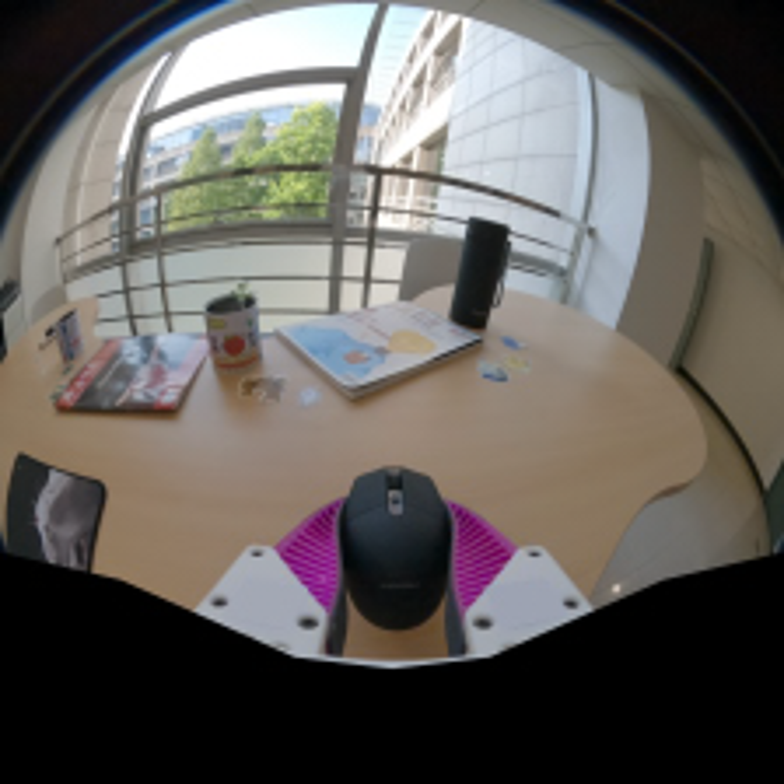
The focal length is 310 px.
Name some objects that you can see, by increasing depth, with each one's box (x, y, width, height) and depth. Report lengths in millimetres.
white mug: [206, 294, 56, 77]; 336 mm
small sticker: [259, 374, 28, 28]; 340 mm
small sticker: [238, 374, 24, 22]; 340 mm
small sticker: [301, 388, 21, 22]; 340 mm
illustrated book: [276, 301, 207, 98]; 417 mm
small sticker: [476, 360, 32, 22]; 447 mm
small sticker: [504, 354, 24, 17]; 480 mm
black cylindrical speaker: [448, 217, 60, 112]; 485 mm
gray chair: [399, 238, 63, 63]; 1192 mm

